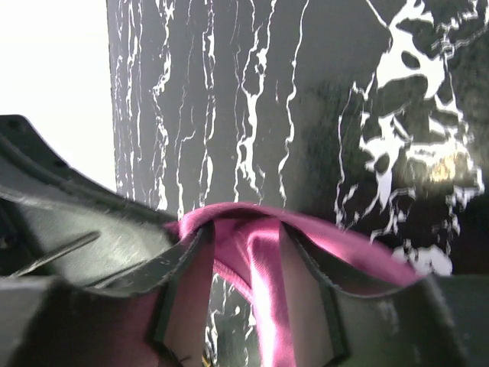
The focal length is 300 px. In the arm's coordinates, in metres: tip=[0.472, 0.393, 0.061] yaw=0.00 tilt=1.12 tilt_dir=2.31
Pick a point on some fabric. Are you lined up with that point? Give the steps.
Fabric: at (247, 255)
Going straight down, the gripper lands at: (244, 225)
Gap right in the image ≈ -0.008 m
Gap up in the image ≈ -0.019 m
Image right, in the arm's axes = (cos(yaw), sin(yaw)) = (cos(0.00), sin(0.00)) = (1.000, 0.000)
Image up, in the arm's axes = (-sin(yaw), cos(yaw)) = (0.000, 1.000)
Move = gap right × image right + gap up × image up = -0.008 × (1.000, 0.000) + (-0.019) × (0.000, 1.000) = (-0.008, -0.019) m
Target = tip + move = (0.472, 0.393) + (-0.008, -0.019) = (0.464, 0.374) m
Distance to move = √((-0.008)² + (-0.019)²) = 0.021 m
Lined up (within 0.02 m)? 0.021 ≥ 0.02, so no
